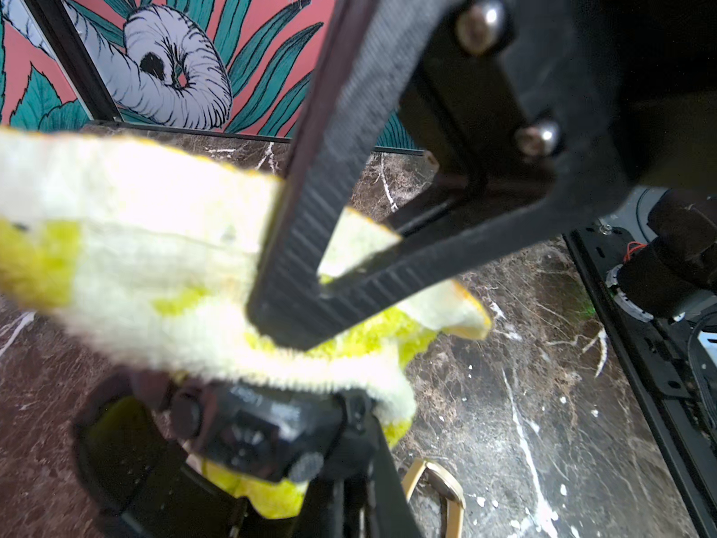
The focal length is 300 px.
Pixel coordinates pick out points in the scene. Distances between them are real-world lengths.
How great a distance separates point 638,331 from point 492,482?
21.8cm

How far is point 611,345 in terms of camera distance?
312 millimetres

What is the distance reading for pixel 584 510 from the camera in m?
0.233

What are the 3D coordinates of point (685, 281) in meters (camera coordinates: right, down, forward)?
(0.296, 0.010, 0.276)

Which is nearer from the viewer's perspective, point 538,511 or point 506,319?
point 538,511

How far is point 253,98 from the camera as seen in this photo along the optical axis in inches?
20.05

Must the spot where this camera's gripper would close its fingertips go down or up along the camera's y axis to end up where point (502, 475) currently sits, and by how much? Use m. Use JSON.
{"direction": "down", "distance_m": 0.103}

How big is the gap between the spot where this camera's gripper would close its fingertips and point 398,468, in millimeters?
175

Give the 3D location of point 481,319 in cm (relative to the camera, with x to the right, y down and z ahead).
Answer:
(3.4, 1.3, 8.3)

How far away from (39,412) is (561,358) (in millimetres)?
462

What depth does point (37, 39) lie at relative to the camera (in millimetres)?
420

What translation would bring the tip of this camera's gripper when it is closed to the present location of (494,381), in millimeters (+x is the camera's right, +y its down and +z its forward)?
(126, 49, 186)

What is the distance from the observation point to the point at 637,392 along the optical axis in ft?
0.945

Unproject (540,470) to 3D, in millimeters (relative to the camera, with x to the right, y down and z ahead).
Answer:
(144, 149, 245)

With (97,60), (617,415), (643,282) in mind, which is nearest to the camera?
(617,415)

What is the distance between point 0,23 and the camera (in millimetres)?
377

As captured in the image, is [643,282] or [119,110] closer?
[643,282]

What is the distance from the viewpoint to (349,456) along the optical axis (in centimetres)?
6.7

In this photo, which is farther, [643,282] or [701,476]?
[643,282]

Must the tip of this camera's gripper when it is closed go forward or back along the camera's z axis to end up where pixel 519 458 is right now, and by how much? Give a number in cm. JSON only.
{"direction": "forward", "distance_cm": 15.2}

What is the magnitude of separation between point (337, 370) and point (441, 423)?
229mm

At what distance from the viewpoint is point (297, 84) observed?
491 millimetres

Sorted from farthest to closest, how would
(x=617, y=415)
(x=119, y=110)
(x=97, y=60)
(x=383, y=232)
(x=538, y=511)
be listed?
(x=119, y=110) > (x=97, y=60) > (x=617, y=415) > (x=538, y=511) > (x=383, y=232)

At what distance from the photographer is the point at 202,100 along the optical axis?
0.513 meters

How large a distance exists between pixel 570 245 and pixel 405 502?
42.1cm

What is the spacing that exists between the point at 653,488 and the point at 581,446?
5.2 cm

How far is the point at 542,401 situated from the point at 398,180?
303 mm
